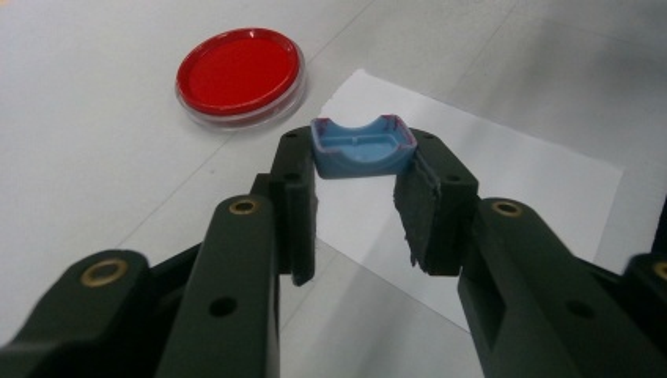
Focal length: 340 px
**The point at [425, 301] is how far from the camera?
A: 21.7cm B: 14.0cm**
B: 14.0cm

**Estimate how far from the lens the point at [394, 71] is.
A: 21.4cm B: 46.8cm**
A: 21.4cm

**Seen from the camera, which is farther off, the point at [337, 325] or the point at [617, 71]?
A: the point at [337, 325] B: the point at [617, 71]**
B: the point at [617, 71]

